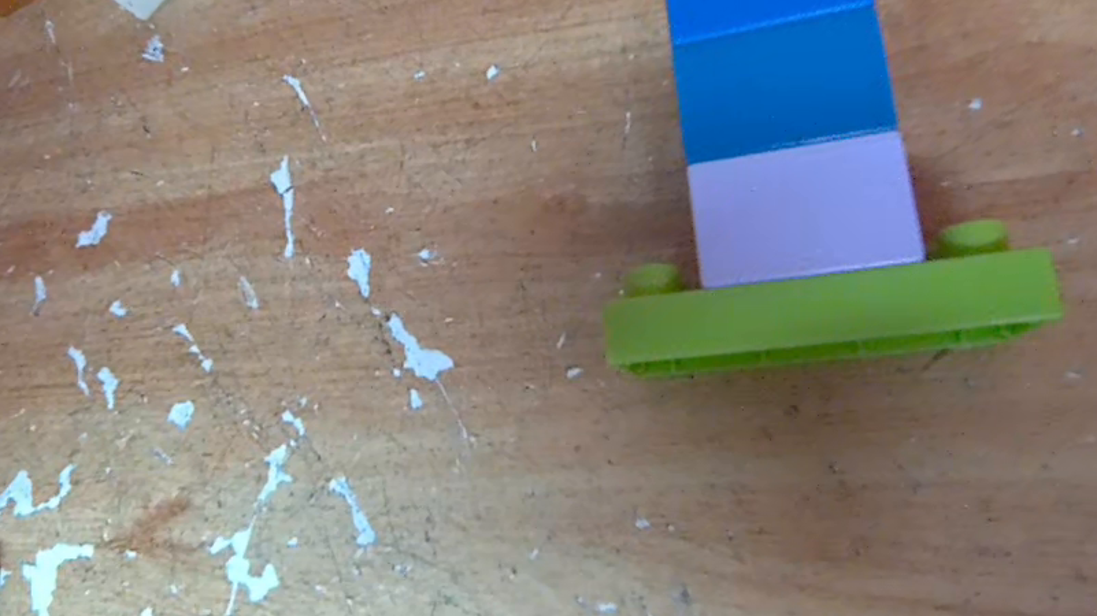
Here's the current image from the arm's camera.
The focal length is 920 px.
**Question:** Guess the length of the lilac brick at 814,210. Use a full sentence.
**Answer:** The maximum extent of the lilac brick at 814,210 is roughly 0.032m.

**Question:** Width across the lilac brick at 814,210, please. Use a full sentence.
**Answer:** A grasp on the lilac brick at 814,210 requires a jaw opening of about 0.019m.

